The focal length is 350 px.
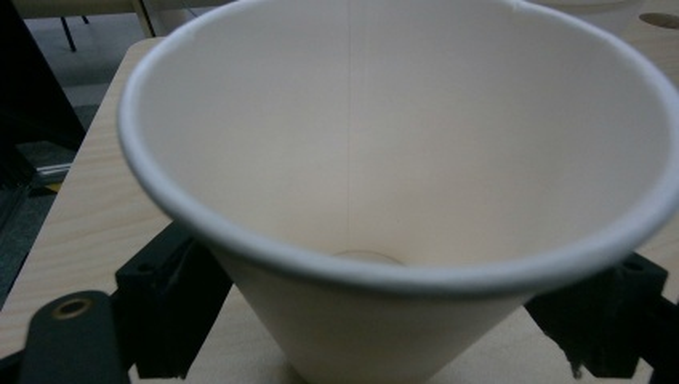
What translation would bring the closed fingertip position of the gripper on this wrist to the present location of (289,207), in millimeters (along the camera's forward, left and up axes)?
(-6, 25, 3)

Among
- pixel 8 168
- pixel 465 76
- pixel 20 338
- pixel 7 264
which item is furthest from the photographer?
pixel 8 168

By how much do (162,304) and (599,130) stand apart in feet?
0.316

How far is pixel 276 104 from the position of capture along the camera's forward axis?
0.303 ft

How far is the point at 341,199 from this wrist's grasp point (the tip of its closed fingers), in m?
0.013

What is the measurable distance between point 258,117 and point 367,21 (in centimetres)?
4.4

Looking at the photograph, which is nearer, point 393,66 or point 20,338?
point 393,66

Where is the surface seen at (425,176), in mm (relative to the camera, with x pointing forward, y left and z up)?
(108, -27, 5)

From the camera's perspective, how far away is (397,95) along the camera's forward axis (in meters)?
0.112

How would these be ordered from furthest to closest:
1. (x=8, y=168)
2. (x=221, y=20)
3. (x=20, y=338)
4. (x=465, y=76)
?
(x=8, y=168)
(x=20, y=338)
(x=465, y=76)
(x=221, y=20)

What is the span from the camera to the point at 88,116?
4.729ft

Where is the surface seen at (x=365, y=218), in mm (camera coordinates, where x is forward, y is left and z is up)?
(131, -10, -10)

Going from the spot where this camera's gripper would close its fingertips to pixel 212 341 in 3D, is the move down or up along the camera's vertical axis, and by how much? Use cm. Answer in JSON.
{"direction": "down", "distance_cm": 5.0}

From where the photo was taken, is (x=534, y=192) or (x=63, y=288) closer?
(x=534, y=192)

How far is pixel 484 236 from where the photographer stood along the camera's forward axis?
0.315ft

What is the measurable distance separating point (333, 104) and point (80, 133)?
128.1 centimetres

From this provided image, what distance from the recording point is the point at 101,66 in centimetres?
174.9

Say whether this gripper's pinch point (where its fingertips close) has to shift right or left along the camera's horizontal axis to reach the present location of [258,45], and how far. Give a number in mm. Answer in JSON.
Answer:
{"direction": "left", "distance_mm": 30}

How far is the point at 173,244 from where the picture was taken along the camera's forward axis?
0.239 ft

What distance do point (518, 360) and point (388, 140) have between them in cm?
9.6

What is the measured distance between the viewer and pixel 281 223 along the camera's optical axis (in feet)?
0.353

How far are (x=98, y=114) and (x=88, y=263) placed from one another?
0.134m

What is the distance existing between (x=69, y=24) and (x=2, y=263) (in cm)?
184.3

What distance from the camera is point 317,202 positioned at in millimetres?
118

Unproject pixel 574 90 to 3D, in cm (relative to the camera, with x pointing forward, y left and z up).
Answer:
(8.1, -5.5, 2.4)

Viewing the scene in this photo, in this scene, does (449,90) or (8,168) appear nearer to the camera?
(449,90)

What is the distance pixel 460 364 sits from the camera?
12.8 cm
